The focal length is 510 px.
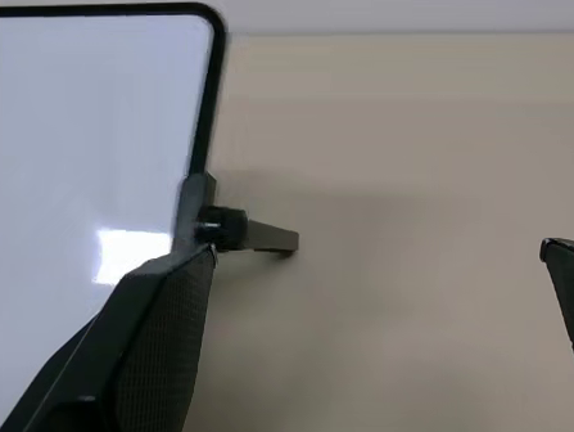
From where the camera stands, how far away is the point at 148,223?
0.174 metres

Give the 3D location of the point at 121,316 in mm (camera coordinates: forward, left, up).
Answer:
(70, 22, -14)

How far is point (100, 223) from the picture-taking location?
0.174 m

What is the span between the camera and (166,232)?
17.3 cm

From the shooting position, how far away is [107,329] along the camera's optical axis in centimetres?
6.8

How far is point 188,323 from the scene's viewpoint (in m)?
0.086

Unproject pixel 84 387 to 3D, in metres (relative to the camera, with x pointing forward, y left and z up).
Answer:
(0.061, 0.024, -0.020)

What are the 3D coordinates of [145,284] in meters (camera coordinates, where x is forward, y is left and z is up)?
(0.076, 0.021, -0.010)

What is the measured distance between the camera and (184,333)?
83 mm

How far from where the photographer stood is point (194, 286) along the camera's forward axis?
0.296 feet

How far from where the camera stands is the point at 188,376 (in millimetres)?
85

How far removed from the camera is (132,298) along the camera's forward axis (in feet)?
0.240
